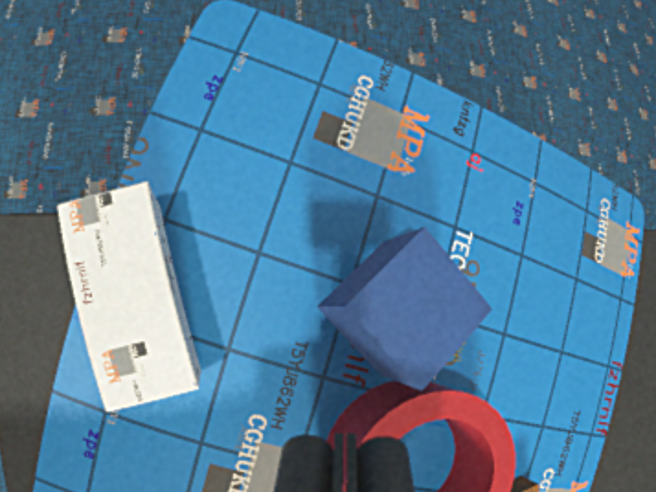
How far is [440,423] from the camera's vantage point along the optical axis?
0.282m

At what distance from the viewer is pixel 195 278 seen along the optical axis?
25.6cm

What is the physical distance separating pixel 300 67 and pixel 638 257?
1.072 ft

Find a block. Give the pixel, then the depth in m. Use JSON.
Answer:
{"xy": [407, 309], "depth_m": 0.223}

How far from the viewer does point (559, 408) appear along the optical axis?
30.7 centimetres

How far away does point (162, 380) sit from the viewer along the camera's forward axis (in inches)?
7.56

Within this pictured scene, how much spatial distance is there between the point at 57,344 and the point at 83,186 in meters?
0.934

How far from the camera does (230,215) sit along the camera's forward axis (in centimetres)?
26.6

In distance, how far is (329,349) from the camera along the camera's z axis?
0.888 ft

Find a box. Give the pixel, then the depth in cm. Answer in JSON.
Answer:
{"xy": [127, 296], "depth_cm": 19.3}

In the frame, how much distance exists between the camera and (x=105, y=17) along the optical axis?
1.083 meters

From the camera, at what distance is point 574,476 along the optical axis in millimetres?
305

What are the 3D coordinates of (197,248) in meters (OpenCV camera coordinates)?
(-0.075, 0.002, 0.259)

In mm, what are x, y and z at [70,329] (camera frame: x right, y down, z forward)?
(-147, 47, 234)
